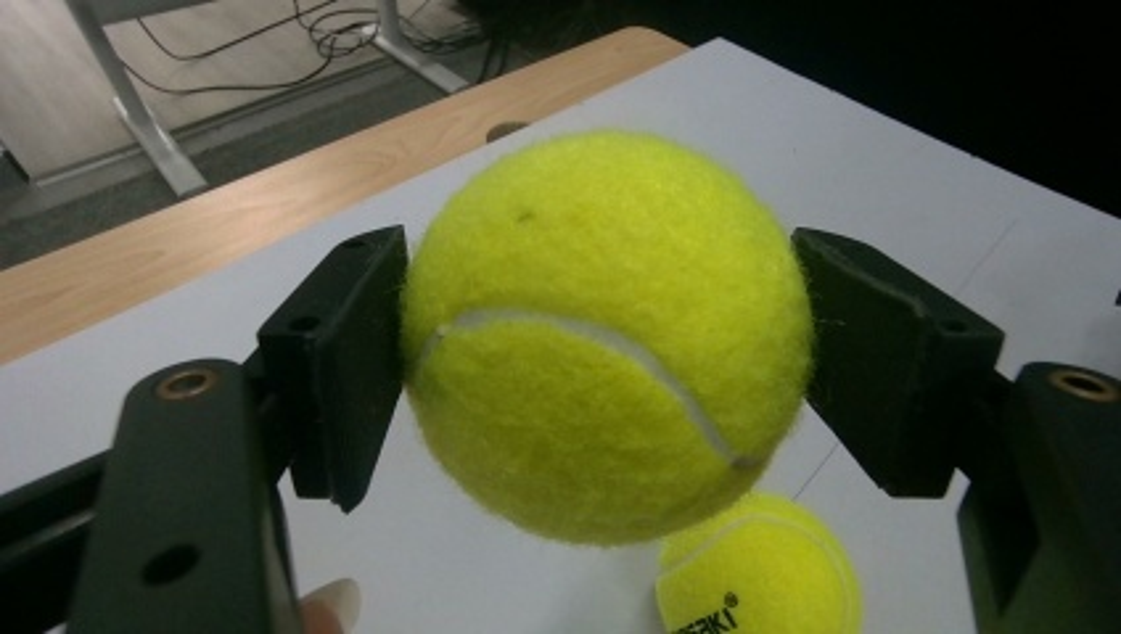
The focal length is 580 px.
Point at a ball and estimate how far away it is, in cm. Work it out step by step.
Position in the image: (757, 577)
Edge pixels: (662, 563), (850, 563)
Size in the image = 850 − 662 = 188 px
Physical size ≈ 6.0 cm
Depth = focal length × physical size ÷ size in the image = 580 × 6.0 ÷ 188 = 18.5 cm
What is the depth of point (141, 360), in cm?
27.6
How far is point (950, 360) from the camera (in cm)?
7.2
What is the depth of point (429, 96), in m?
1.737
